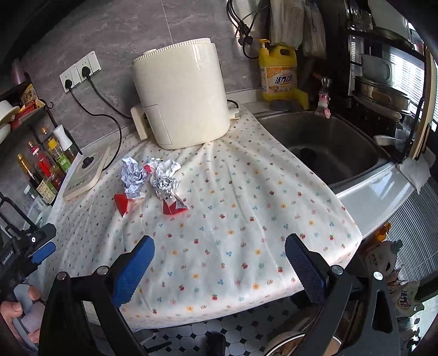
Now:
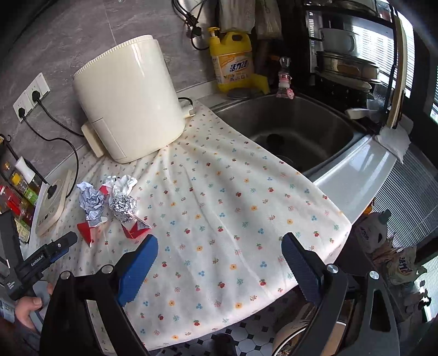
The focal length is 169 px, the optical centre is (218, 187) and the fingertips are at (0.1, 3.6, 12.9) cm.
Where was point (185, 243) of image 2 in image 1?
[219, 226]
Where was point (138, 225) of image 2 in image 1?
[177, 204]
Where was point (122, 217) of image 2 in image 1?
[163, 194]
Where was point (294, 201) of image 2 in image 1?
[317, 206]
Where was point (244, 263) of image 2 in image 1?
[268, 250]
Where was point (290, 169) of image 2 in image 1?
[317, 179]
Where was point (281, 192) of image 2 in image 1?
[307, 197]
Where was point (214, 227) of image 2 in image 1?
[247, 216]
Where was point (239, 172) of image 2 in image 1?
[275, 174]
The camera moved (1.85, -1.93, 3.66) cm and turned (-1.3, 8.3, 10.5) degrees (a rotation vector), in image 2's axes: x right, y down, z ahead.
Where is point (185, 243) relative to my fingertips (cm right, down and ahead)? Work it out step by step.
In image 1: (219, 226)
Lens distortion: too large to triangulate
Depth by eye ≈ 21.2 cm
Right of the camera ≈ -4.4 cm
Down from the camera ≈ 7.4 cm
From the fingertips = (right, down, depth) − fingertips = (-4.4, 7.4, 21.2) − (0.1, 3.6, 12.9) = (-4.5, 3.8, 8.3) cm
Would the fingertips close on that exact spot? no
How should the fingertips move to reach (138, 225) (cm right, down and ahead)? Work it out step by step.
In image 1: (177, 204)
Lens distortion: too large to triangulate
Depth by eye ≈ 24.2 cm
Right of the camera ≈ -12.7 cm
Down from the camera ≈ 6.0 cm
From the fingertips = (right, down, depth) − fingertips = (-12.7, 6.0, 24.2) − (0.1, 3.6, 12.9) = (-12.8, 2.4, 11.3) cm
Would the fingertips close on that exact spot? no
